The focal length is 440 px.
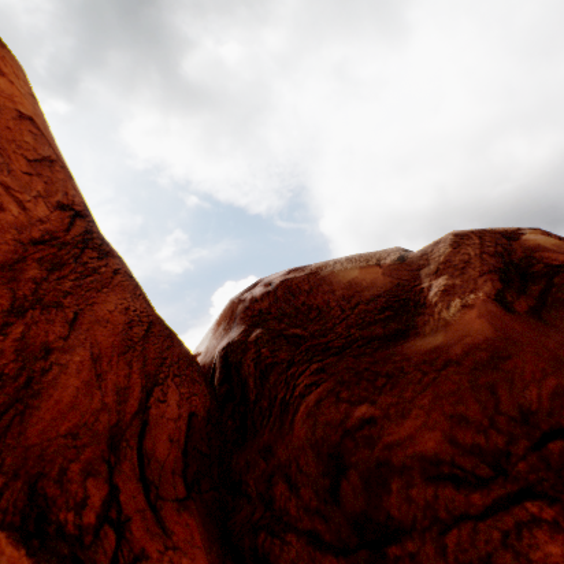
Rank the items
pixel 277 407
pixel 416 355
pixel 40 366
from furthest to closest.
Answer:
pixel 277 407 > pixel 416 355 > pixel 40 366

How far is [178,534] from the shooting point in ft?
26.0

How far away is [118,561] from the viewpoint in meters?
6.20

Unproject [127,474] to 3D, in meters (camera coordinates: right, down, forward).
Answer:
(-2.66, 3.36, 7.73)

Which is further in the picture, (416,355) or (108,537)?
(416,355)

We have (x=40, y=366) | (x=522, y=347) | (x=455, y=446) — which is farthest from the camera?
(x=522, y=347)

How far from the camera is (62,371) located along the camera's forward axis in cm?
730

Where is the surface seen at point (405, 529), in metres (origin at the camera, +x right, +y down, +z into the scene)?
(2.28, 4.51, 7.81)

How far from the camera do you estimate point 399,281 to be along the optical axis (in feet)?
39.6

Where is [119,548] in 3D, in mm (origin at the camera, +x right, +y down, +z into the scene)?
(-2317, 3846, 6383)

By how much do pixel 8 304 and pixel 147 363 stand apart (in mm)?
3212

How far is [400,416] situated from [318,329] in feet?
13.2

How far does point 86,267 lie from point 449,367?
8024 millimetres

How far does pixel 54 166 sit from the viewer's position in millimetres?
9373

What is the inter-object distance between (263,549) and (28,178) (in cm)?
912

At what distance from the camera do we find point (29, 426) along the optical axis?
6288 mm

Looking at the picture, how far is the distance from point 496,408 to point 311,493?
4183 millimetres

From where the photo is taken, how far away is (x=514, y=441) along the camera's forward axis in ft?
24.5

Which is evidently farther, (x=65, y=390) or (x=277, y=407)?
(x=277, y=407)

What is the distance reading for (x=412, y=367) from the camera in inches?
380

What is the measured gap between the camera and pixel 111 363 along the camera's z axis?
28.1 ft

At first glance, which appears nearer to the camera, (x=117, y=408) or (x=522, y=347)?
(x=117, y=408)

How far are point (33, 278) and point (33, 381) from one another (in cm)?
214
